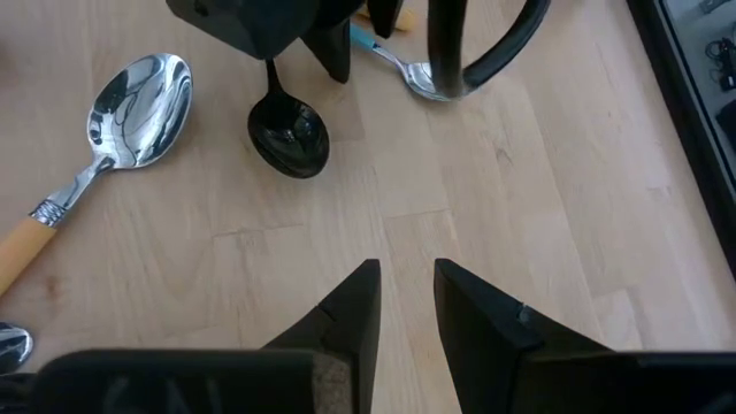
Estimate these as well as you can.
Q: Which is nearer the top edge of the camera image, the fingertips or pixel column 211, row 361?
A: the fingertips
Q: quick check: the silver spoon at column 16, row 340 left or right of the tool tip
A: left
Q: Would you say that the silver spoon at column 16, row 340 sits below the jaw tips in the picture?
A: yes
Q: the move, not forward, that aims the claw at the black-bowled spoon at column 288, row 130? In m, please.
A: left by 0.052, up by 0.027
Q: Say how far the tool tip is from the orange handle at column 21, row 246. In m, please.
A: 0.164
